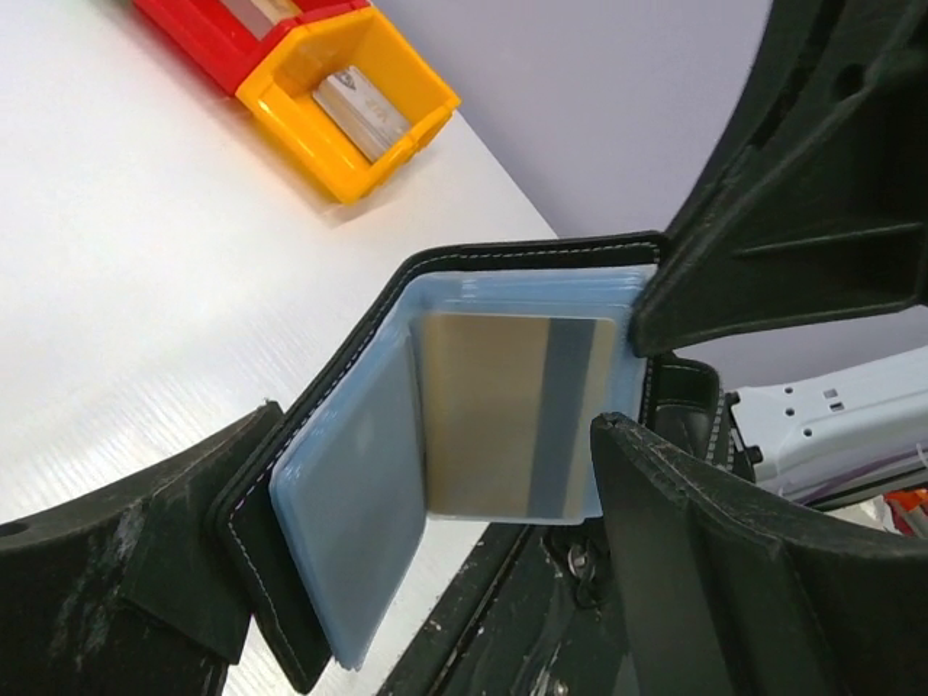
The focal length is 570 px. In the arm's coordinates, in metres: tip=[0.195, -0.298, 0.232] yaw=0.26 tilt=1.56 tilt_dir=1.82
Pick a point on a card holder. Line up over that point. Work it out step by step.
Card holder: pixel (341, 493)
Going straight down, the gripper lands at: (409, 450)
Gap right in the image ≈ -0.022 m
Gap up in the image ≈ -0.022 m
Image right, in the arm's axes = (cos(yaw), sin(yaw)) = (cos(0.26), sin(0.26)) = (0.966, 0.257)
Image up, in the arm's axes = (-sin(yaw), cos(yaw)) = (-0.257, 0.966)
Move = gap right · image right + gap up · image up = -0.022 · (0.966, 0.257) + (-0.022) · (-0.257, 0.966) = (-0.016, -0.027) m
Target = tip + move = (0.195, -0.298) + (-0.016, -0.027) = (0.179, -0.325) m
Distance to move = √((-0.016)² + (-0.027)²) = 0.031 m
Lined up to begin with (within 0.02 m)? 0.031 ≥ 0.02, so no
